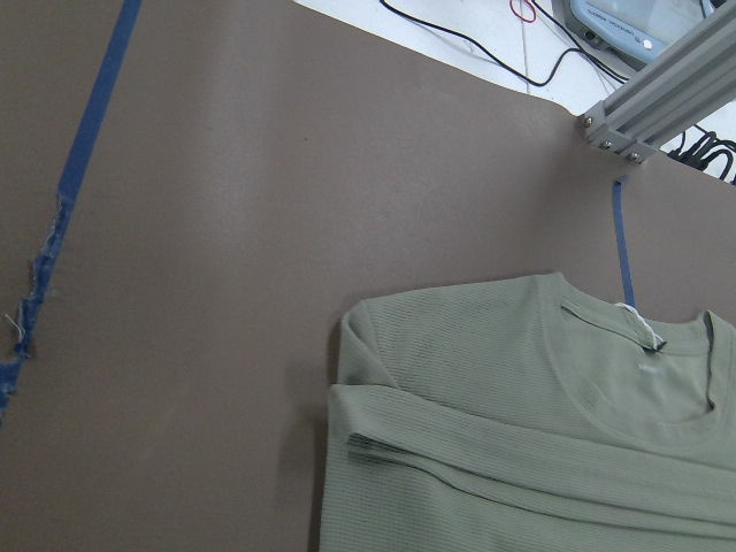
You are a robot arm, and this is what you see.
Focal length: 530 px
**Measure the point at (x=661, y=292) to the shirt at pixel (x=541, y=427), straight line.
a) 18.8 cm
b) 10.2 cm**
a) 18.8 cm

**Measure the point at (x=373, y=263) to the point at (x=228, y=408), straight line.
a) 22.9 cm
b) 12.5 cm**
b) 12.5 cm

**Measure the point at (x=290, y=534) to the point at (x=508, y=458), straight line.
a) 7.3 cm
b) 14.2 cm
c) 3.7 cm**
b) 14.2 cm

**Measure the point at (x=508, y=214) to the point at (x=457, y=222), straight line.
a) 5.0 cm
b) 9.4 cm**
a) 5.0 cm

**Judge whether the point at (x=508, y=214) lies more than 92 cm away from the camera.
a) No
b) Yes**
a) No

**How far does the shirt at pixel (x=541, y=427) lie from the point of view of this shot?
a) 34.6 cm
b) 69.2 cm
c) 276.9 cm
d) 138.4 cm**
a) 34.6 cm

